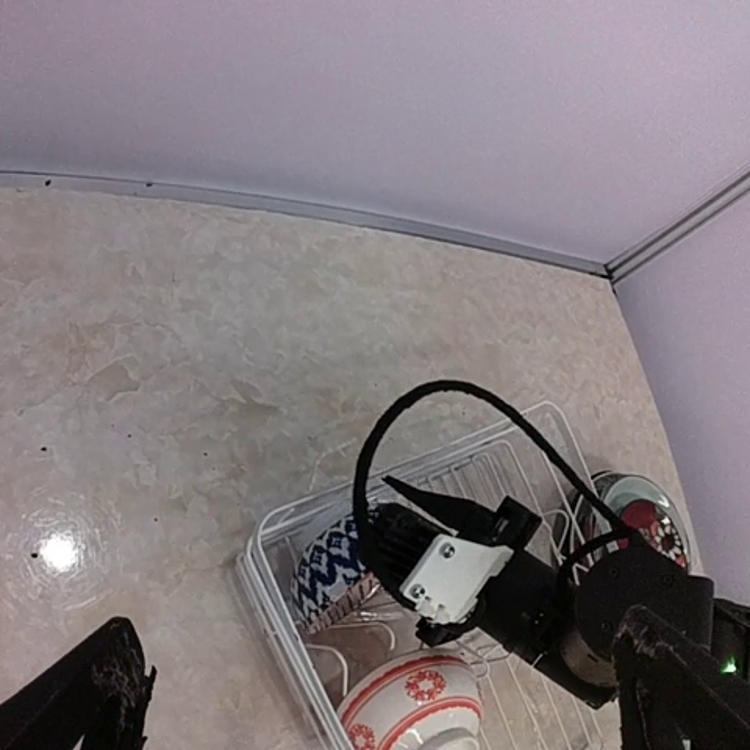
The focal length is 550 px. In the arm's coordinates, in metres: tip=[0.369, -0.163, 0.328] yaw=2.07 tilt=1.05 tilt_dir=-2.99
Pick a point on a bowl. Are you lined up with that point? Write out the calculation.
Bowl: at (419, 702)
Going straight down, the gripper lands at: (146, 641)
Error right in the image ≈ 0.151 m
Error up in the image ≈ -0.034 m
Image right, in the arm's axes = (cos(yaw), sin(yaw)) = (cos(2.07), sin(2.07)) = (-0.479, 0.878)
Image up, in the arm's axes = (-sin(yaw), cos(yaw)) = (-0.878, -0.479)
Move = error right × image right + error up × image up = 0.151 × (-0.479, 0.878) + (-0.034) × (-0.878, -0.479) = (-0.042, 0.149) m
Goal = tip + move = (0.369, -0.163) + (-0.042, 0.149) = (0.327, -0.014) m
Distance to move = √((-0.042)² + 0.149²) = 0.155 m
Lined up (within 0.02 m)? 0.155 ≥ 0.02, so no
